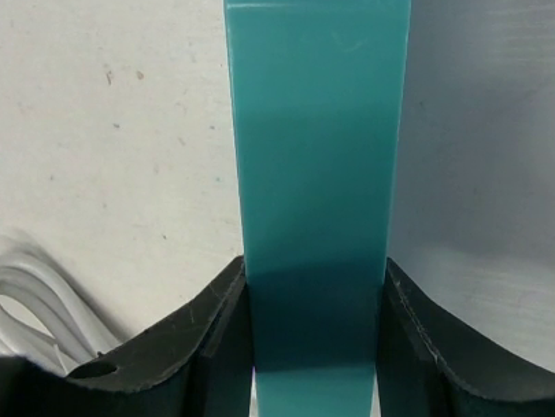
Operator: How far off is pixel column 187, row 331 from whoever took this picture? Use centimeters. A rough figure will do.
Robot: 9 centimeters
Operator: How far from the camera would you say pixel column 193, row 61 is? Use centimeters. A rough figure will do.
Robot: 17 centimeters
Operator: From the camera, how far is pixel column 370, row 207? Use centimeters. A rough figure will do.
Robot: 11 centimeters
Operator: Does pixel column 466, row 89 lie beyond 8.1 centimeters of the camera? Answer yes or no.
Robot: yes
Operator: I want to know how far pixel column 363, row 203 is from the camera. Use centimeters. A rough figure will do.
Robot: 11 centimeters
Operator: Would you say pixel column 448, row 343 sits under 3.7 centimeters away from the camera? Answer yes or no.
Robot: no
